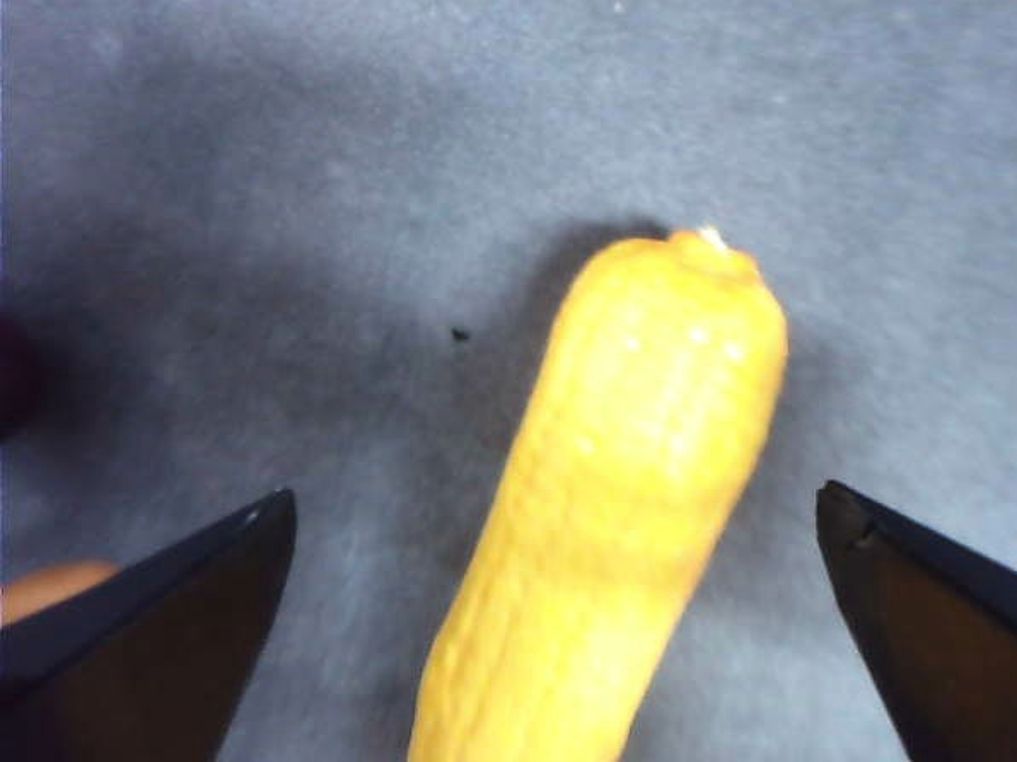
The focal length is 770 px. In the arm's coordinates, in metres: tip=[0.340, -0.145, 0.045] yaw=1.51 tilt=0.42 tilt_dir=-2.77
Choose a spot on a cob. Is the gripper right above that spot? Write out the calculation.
Cob: pixel (616, 490)
Spot straight below the gripper: (558, 511)
Gap right in the picture ≈ 0.011 m
Gap up in the picture ≈ 0.005 m
Picture right, in the arm's axes = (cos(yaw), sin(yaw)) = (cos(1.51), sin(1.51)) = (0.061, 0.998)
Picture up, in the arm's axes = (-sin(yaw), cos(yaw)) = (-0.998, 0.061)
Move = gap right · picture right + gap up · picture up = 0.011 · (0.061, 0.998) + 0.005 · (-0.998, 0.061) = (-0.004, 0.011) m
Goal = tip + move = (0.340, -0.145) + (-0.004, 0.011) = (0.336, -0.134) m
Distance to move = √((-0.004)² + 0.011²) = 0.012 m
Lined up (within 0.02 m)? 0.012 < 0.02, so yes
